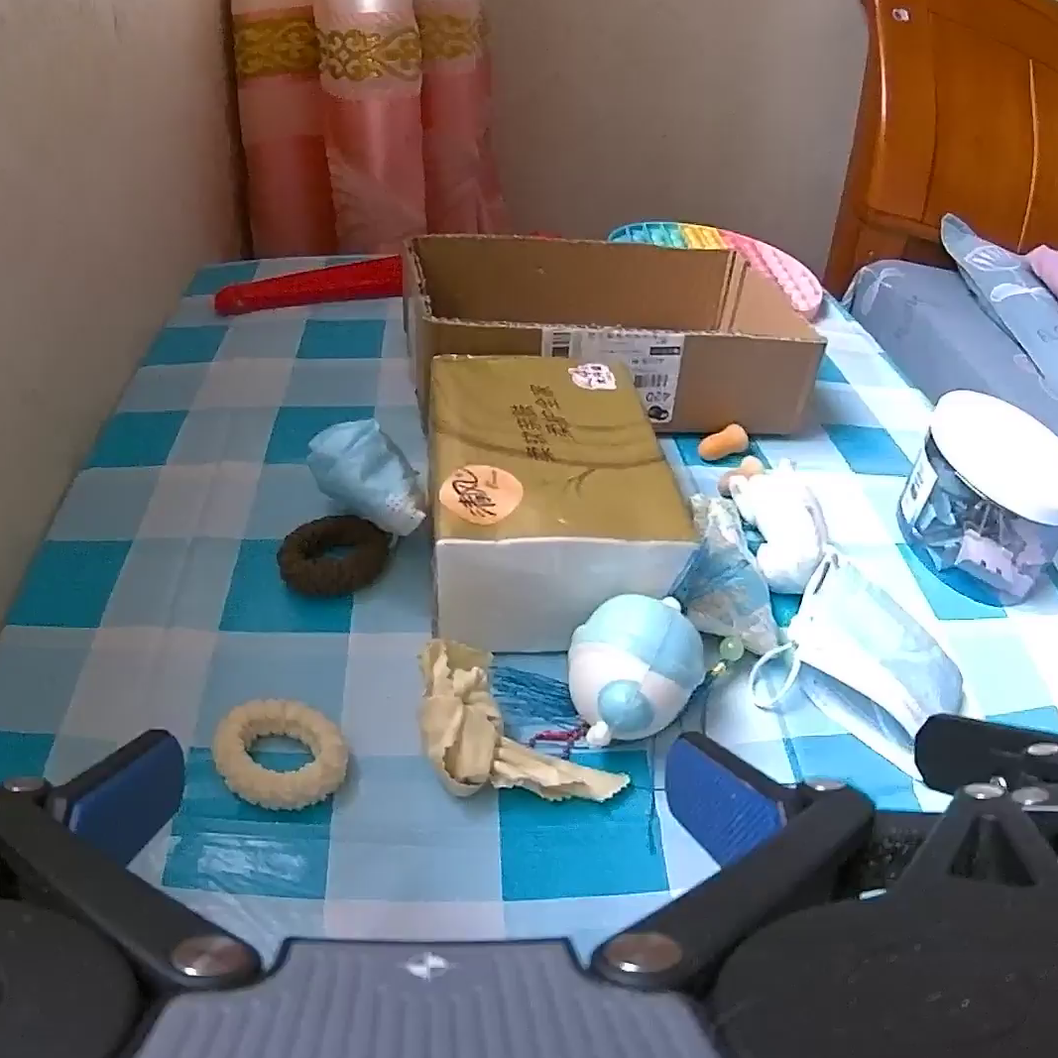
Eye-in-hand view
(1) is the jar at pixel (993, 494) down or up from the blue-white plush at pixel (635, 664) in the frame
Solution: up
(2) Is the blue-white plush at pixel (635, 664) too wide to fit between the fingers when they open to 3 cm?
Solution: yes
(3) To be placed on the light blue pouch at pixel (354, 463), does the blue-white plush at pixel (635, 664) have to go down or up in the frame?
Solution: up
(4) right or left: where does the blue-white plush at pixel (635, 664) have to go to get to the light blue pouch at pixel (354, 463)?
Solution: left
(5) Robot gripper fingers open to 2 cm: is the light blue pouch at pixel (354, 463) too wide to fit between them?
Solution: yes
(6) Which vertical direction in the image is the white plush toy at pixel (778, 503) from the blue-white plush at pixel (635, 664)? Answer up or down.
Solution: up
